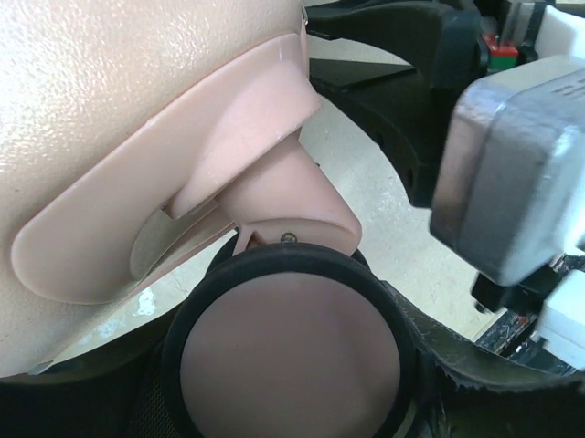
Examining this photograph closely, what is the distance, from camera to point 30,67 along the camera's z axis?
0.254 ft

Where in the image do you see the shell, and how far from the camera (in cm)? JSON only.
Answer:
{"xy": [65, 109], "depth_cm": 8.1}

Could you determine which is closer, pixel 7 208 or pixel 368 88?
pixel 7 208

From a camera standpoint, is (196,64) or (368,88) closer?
(196,64)

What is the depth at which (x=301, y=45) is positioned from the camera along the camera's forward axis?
0.10 meters

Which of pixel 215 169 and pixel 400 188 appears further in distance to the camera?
pixel 400 188

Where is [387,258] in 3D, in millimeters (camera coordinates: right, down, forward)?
(80, 34, 327)

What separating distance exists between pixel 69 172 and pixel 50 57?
22 mm

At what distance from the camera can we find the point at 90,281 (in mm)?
102

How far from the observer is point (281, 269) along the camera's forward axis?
91mm

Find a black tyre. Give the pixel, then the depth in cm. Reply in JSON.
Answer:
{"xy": [289, 351], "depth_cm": 9.1}

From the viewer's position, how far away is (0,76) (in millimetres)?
76

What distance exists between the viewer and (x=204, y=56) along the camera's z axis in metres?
0.09

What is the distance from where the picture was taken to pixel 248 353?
3.59 inches

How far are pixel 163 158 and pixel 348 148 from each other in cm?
22.6

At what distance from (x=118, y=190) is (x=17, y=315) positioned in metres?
0.04

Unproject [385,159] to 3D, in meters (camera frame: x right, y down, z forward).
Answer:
(0.074, -0.047, 0.307)

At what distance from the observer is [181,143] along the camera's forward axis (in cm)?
9.3
